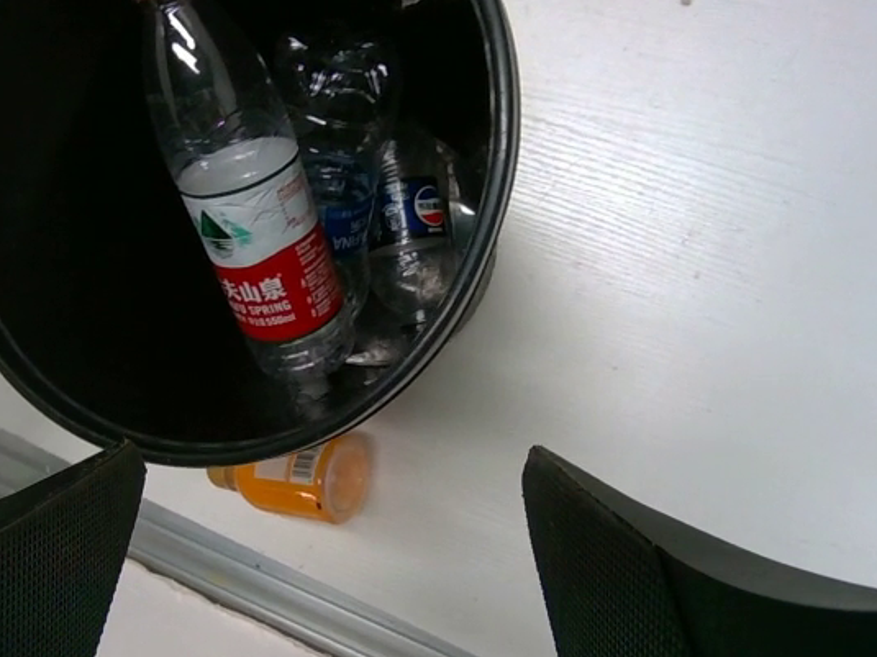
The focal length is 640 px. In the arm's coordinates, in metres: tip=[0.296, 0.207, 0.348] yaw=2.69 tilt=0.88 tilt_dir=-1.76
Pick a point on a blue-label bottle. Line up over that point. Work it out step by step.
Blue-label bottle: at (418, 210)
Going straight down, the gripper lands at: (487, 388)
Error right in the picture ≈ -0.042 m
Error up in the picture ≈ 0.119 m
Picture right, in the arm's axes = (cos(yaw), sin(yaw)) = (cos(2.69), sin(2.69)) = (-0.900, 0.436)
Picture up, in the arm's axes = (-sin(yaw), cos(yaw)) = (-0.436, -0.900)
Move = error right × picture right + error up × picture up = -0.042 × (-0.900, 0.436) + 0.119 × (-0.436, -0.900) = (-0.014, -0.125) m
Goal = tip + move = (0.296, 0.207) + (-0.014, -0.125) = (0.282, 0.082) m
Distance to move = √((-0.014)² + (-0.125)²) = 0.126 m
Already lined up (within 0.02 m)? 0.126 ≥ 0.02, so no
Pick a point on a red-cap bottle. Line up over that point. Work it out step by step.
Red-cap bottle: at (263, 259)
Going straight down, the gripper lands at: (487, 388)
Error right in the picture ≈ -0.091 m
Error up in the picture ≈ 0.069 m
Picture right, in the arm's axes = (cos(yaw), sin(yaw)) = (cos(2.69), sin(2.69)) = (-0.900, 0.436)
Picture up, in the arm's axes = (-sin(yaw), cos(yaw)) = (-0.436, -0.900)
Move = error right × picture right + error up × picture up = -0.091 × (-0.900, 0.436) + 0.069 × (-0.436, -0.900) = (0.052, -0.102) m
Goal = tip + move = (0.296, 0.207) + (0.052, -0.102) = (0.348, 0.105) m
Distance to move = √(0.052² + (-0.102)²) = 0.114 m
Already lined up (within 0.02 m)? 0.114 ≥ 0.02, so no
